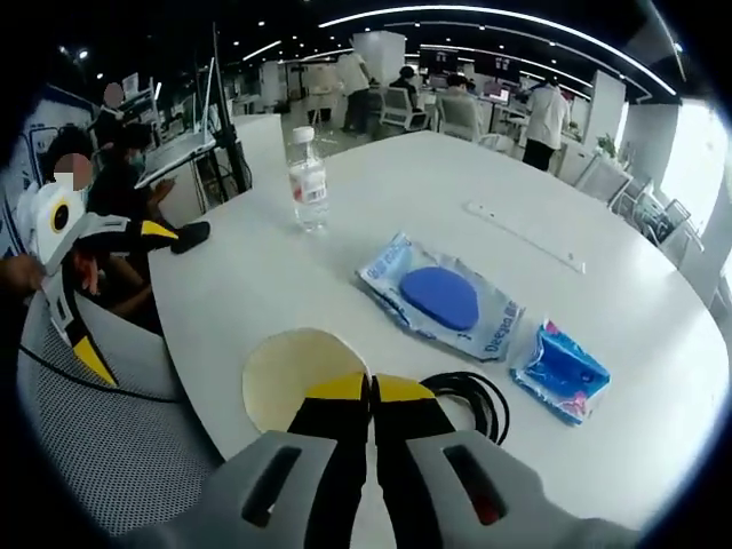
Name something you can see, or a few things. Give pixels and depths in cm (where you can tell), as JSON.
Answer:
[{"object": "thin white strip", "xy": [526, 236], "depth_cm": 41.0}, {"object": "water bottle", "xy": [307, 181]}, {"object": "blue-pad packet", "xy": [439, 300], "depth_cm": 28.8}, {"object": "pale paper cup", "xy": [300, 378], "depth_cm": 11.8}, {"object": "mesh chair", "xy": [126, 446]}, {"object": "blue tissue pack", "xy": [561, 372], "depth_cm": 19.8}]

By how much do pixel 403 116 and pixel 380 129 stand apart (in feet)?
2.48

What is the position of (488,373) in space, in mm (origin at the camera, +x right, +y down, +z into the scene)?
(133, 115, 230)

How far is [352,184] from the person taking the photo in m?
0.54

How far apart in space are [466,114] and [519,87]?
5.396 ft

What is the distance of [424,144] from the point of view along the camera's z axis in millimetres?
792

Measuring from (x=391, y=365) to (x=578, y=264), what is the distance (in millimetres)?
424

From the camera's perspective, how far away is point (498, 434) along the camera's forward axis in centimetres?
17.2

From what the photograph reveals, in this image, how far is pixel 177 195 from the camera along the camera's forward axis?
1.26 meters

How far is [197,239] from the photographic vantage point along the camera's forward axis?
38.7cm

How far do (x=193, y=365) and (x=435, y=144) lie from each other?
0.95m

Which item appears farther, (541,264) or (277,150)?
(277,150)

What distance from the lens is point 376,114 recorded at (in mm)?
3051

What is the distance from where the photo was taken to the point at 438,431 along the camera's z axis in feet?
0.21

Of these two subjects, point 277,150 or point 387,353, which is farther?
point 277,150

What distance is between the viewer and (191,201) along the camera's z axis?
137.6cm

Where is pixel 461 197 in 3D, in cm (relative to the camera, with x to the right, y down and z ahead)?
(20.7, -16.5, 50.3)

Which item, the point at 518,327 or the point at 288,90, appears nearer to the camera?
the point at 518,327
